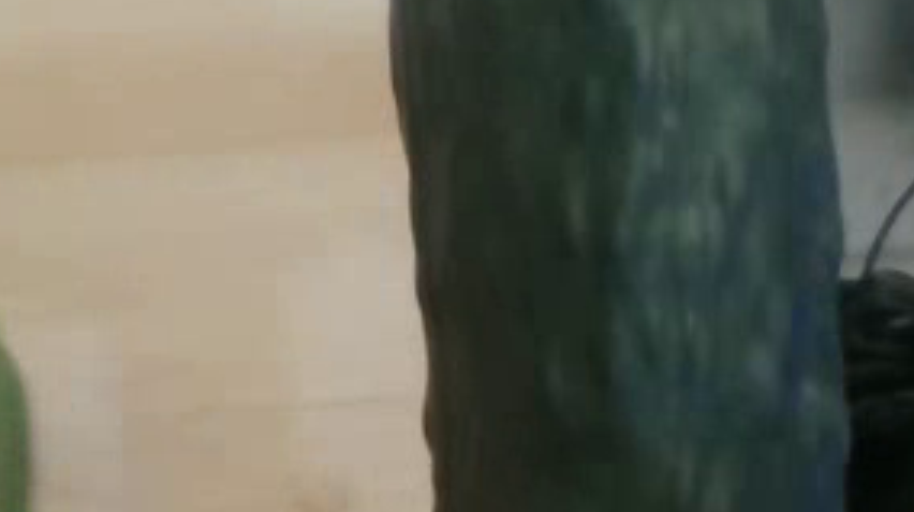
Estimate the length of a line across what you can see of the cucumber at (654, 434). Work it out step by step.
True size ≈ 3.1 cm
Opposite edges: (433, 452), (844, 419)
Apparent size = √((844 − 433)² + (452 − 419)²) = 412 px
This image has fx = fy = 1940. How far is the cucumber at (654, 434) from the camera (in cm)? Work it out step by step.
Depth = focal length × true size / apparent size = 1940 × 3.1 / 412 = 14.6 cm
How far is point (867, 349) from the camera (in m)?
0.832
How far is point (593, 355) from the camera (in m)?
0.139
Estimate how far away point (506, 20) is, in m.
0.140
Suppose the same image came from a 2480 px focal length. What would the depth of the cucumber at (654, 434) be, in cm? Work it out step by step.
Depth = focal length × true size / apparent size = 2480 × 3.1 / 412 = 18.7 cm
